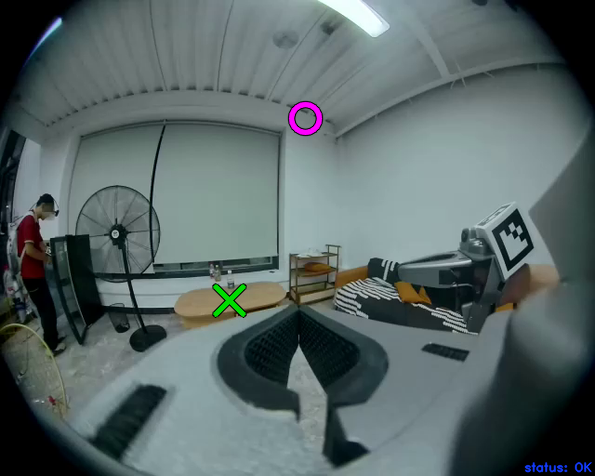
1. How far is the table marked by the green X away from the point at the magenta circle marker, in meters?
2.67 m
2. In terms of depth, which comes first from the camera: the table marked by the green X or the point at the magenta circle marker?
the table marked by the green X
